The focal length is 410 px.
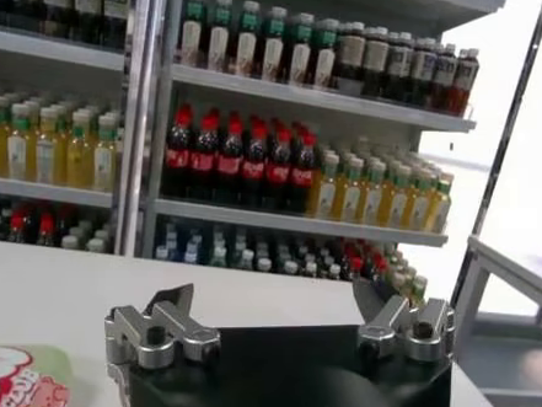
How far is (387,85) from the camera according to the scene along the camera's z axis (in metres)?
1.17

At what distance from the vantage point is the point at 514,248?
1.04 meters

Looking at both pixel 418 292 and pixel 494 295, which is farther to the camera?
pixel 494 295

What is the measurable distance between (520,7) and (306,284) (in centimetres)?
157.2

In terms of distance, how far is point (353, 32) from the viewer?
112.0 centimetres

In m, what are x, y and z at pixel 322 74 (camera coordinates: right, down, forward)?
(0.143, -0.356, 1.126)

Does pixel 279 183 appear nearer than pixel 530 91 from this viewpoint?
Yes

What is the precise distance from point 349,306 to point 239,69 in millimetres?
749

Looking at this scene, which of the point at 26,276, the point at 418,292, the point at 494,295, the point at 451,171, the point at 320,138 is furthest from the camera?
the point at 494,295

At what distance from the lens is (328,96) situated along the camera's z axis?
110.9 cm

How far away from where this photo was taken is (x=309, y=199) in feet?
3.94

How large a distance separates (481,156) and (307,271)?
1030 millimetres

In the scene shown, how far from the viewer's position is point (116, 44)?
1.05 m

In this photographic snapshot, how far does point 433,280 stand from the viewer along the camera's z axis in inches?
73.63

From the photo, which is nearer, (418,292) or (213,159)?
(213,159)

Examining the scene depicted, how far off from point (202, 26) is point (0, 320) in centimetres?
88.8

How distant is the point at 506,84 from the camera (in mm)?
1651

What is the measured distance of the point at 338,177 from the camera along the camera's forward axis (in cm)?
118.7

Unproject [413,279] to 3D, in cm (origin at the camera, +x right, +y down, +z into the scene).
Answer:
(45.2, 24.1, 129.6)

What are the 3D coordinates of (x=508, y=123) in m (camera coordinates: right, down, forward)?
(0.644, -0.217, 1.106)

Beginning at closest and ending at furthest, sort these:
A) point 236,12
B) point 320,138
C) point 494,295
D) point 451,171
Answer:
point 236,12 < point 320,138 < point 451,171 < point 494,295

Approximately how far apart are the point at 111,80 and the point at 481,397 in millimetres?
1333

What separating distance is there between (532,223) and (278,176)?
1.49 metres
